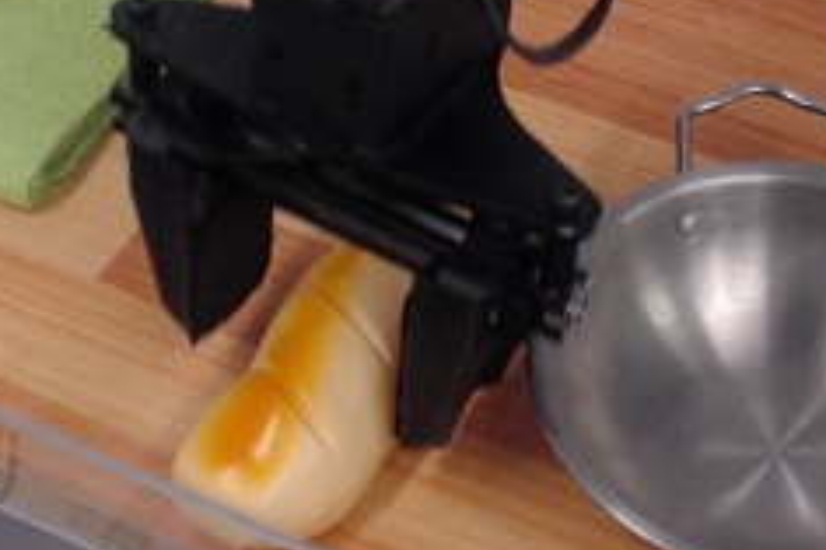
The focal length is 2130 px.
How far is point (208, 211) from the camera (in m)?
0.41
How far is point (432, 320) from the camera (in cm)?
38.1
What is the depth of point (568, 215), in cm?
36.6
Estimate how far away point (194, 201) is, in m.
0.40
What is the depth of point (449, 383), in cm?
38.9
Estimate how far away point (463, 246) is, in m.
0.38
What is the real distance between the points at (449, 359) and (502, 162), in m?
0.04
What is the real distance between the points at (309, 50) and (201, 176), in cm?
4.8
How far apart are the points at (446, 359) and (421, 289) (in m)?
0.02
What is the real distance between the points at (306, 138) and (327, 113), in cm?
0.8
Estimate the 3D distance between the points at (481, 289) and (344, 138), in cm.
3.5
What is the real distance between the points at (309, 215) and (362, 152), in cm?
3.3
